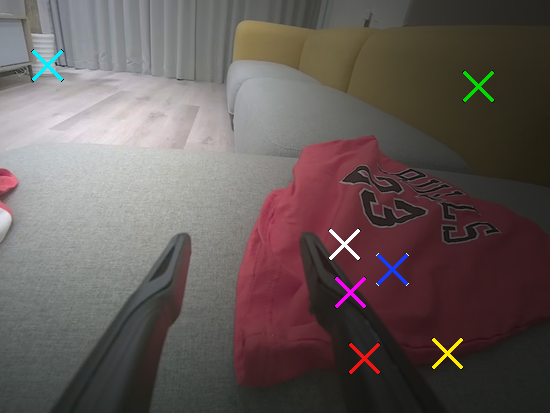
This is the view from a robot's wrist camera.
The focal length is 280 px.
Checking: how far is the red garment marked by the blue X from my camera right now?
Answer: Close to 9 in.
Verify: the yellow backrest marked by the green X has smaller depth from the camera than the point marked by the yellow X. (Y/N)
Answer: N
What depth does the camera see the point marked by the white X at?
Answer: Approximately 9 in.
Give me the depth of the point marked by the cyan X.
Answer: Somewhere near 95 in.
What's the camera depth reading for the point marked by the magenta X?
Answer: 3 in from the camera.
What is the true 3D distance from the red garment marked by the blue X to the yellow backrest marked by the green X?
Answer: About 33 in, straight-line.
